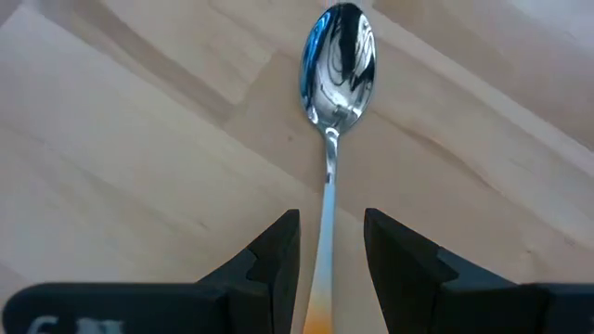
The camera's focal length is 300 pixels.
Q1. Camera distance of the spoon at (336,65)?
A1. Seen from the camera, the spoon at (336,65) lies at a depth of 13.1 cm.

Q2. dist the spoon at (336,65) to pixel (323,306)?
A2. In the real scene, the spoon at (336,65) and pixel (323,306) are separated by 10.5 cm, point to point.

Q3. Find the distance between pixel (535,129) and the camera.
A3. From the lens, pixel (535,129) is about 15.4 cm away.

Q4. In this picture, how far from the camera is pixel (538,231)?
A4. The estimated depth of pixel (538,231) from the camera is 14.8 cm.

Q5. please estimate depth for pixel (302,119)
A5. The camera sees pixel (302,119) at a depth of 13.8 cm.

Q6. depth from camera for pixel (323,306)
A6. From the lens, pixel (323,306) is about 13.0 cm away.

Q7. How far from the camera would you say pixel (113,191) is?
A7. Looking through the camera, pixel (113,191) is about 12.4 cm away.

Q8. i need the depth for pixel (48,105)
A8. In this image, the depth of pixel (48,105) is roughly 12.4 cm.

